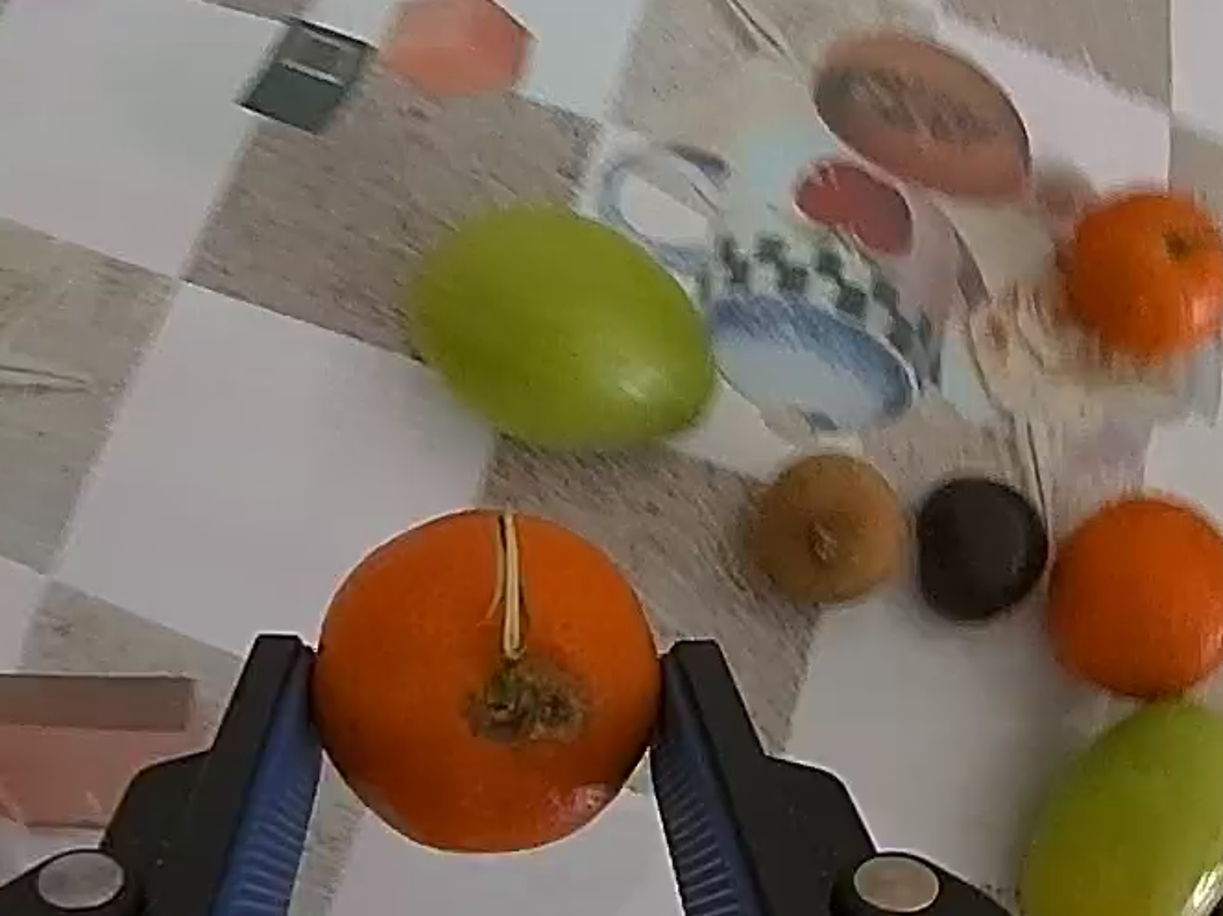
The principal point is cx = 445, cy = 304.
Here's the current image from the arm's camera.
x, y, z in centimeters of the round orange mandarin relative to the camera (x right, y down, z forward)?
(0.1, 2.8, 10.1)

